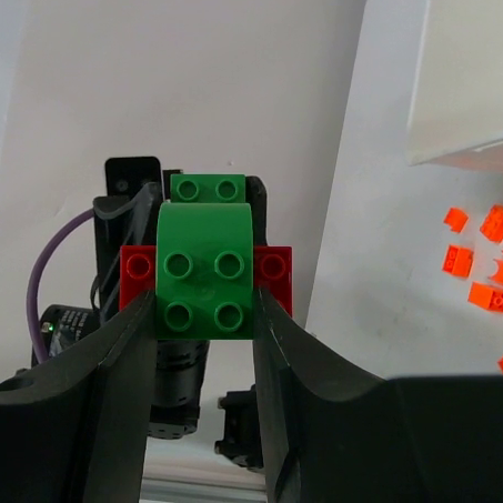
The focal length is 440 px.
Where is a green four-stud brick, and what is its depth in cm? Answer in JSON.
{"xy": [203, 268], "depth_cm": 14.0}
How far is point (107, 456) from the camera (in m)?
0.080
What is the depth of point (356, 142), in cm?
64.5
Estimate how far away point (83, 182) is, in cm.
74.6
